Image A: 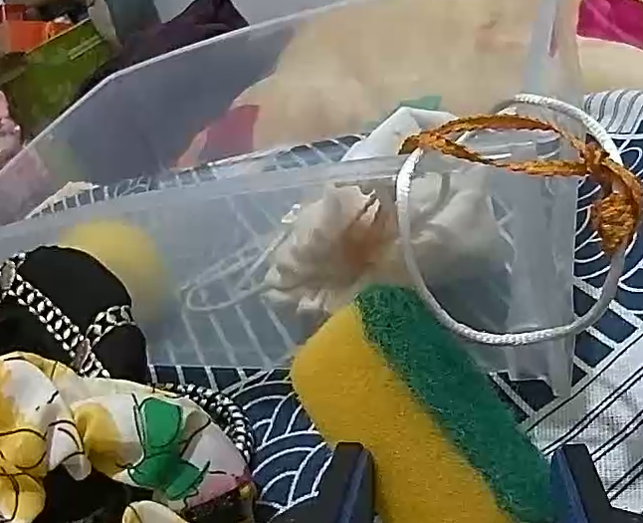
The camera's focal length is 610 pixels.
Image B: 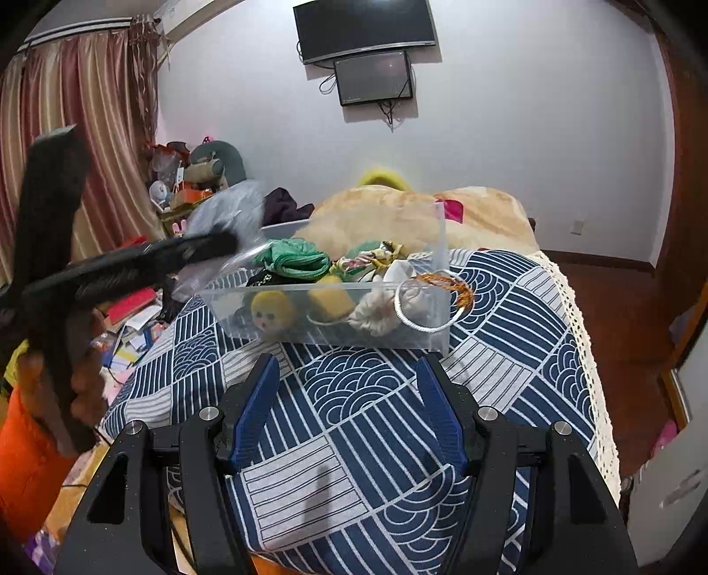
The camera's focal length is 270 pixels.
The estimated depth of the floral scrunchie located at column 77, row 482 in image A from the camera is 13.6 centimeters.
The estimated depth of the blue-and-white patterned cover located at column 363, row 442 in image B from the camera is 16.9 centimeters.
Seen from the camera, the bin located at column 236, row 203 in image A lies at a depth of 15.1 centimeters.
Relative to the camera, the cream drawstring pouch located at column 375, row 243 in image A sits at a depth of 14.4 centimeters.
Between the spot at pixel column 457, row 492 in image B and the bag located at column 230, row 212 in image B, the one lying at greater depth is the bag located at column 230, row 212 in image B.
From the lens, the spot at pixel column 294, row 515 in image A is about 9.5 centimeters away.
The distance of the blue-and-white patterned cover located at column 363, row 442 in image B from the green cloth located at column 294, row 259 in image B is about 17.1 centimeters.
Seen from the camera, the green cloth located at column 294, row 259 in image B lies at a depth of 25.4 centimeters.
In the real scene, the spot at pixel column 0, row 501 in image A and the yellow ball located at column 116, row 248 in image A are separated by 8.2 centimeters, point to point.
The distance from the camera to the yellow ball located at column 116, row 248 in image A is 18.0 centimeters.
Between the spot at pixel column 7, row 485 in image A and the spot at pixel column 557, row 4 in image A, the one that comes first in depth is the spot at pixel column 7, row 485 in image A.
